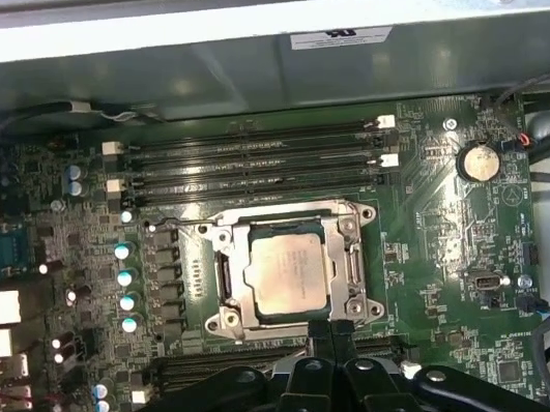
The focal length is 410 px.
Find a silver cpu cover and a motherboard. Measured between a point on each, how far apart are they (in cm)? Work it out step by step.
Silver cpu cover: pixel (289, 258), depth ≈ 22.7 cm
Motherboard: pixel (180, 246), depth ≈ 23.4 cm
Gap across the image ≈ 6.3 cm
Depth gap = 23.4 - 22.7 = 0.7 cm
Total distance = sqrt(gap across the image^2 + depth gap^2) = sqrt(6.3^2 + 0.7^2) = 6.3 cm
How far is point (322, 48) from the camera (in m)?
0.134
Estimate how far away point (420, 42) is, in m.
0.138
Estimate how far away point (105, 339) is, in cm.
23.5
